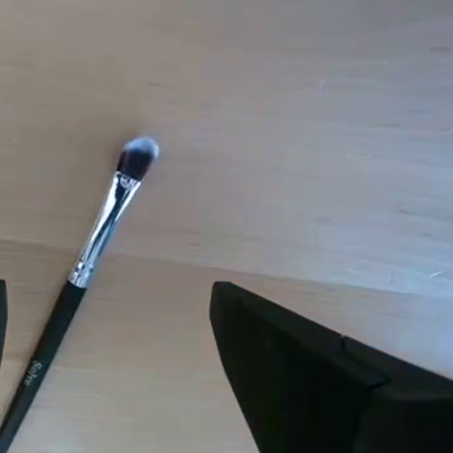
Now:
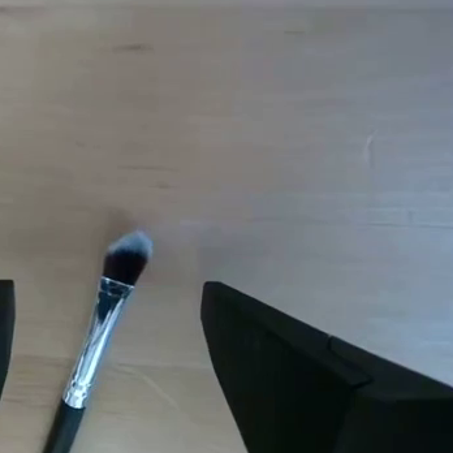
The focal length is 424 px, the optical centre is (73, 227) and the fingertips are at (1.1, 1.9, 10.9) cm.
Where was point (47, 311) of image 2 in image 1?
[57, 204]
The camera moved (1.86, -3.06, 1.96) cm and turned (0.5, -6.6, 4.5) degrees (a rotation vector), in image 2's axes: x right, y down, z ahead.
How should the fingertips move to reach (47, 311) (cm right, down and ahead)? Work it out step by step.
In image 1: (57, 204)
Lens distortion: small
With the camera's turn undone = (57, 204) rotated by (-0.5, 6.6, -4.5) degrees = (104, 207)
Shift in y = 207 - 311 = -104 px
Pixels from centre = 207 - 227 = -20 px
Depth = (focal length * move down - pixels from centre * move ahead) / shift = (424 * (-3.06) - (-20) * 1.96) / (-104) = (-1297.44 - (-39.2)) / (-104) = -1258.24 / (-104) = 12.1 cm
Right of the camera = (x - centre x) * depth / focal length = (47 - 73) * 12.1 / 424 = -0.7 cm
Down from the camera = (y - centre y) * depth / focal length = (311 - 227) * 12.1 / 424 = 2.4 cm
From the fingertips = (right, down, depth) - fingertips = (-0.7, 2.4, 12.1) - (1.1, 1.9, 10.9) = (-1.8, 0.5, 1.2) cm
Between the fingers? maybe
